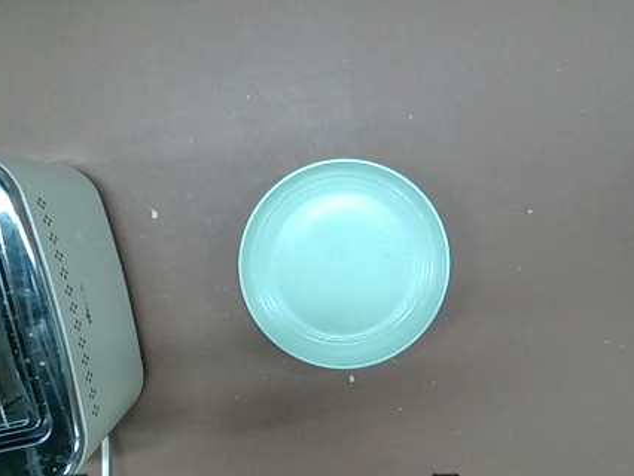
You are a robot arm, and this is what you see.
Operator: Kindly provide the distance between point (222,240) and point (271,58). (Unit: inches) Roughly is fine. Don't use digits.
Robot: seven inches
Operator: Judge whether point (271,58) lies more than 40 inches away from the camera. Answer yes or no.
Robot: no
Operator: Please report the distance between the lens and point (174,274). (Unit: inches) Roughly is fine. Don't use digits.
Robot: twenty-two inches
Operator: Depth reading at point (386,72), in inches? Roughly is fine. Don't use digits.
Robot: twenty-two inches
Operator: Point (597,350) closer than 10 inches to the lens? Answer yes or no.
Robot: no
Operator: Any idea how far point (253,170) is from point (148,42), in inches? Roughly is fine. Don't use digits.
Robot: six inches
